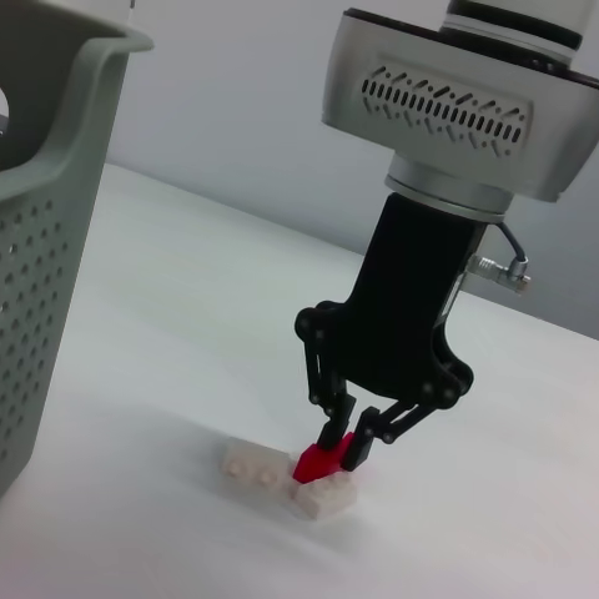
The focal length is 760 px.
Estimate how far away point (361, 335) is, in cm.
33.2
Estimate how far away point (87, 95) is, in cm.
23.1
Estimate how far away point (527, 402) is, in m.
0.562
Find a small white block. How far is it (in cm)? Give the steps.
Location: (323, 498)
Endpoints: (319, 479), (332, 514)
Span in pixels = √((332 − 319)² + (514 − 479)²) = 37 px
Physical span ≈ 1.8 cm
Depth = focal length × physical span / span in pixels = 760 × 1.8 / 37 = 37.0 cm
